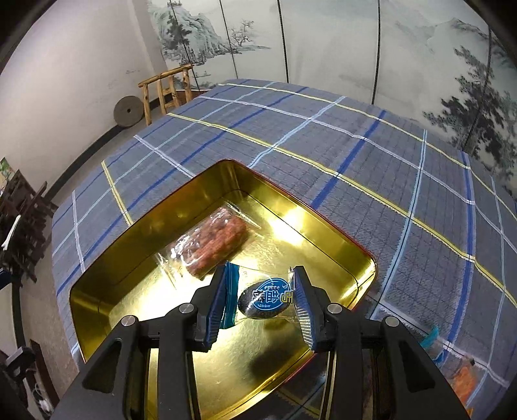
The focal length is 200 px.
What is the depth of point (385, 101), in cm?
65.6
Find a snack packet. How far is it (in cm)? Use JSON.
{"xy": [255, 293], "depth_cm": 10.2}
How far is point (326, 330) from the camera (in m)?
0.07
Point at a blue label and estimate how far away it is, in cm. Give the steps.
Pixel: (275, 292)
Opposite edges: (252, 301), (290, 286)
Apparent span = √((290 − 252)² + (301 − 286)²) = 41 px
Actual span ≈ 2.2 cm
Depth = focal length × actual span / apparent span = 200 × 2.2 / 41 = 10.7 cm
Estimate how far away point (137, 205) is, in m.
0.25
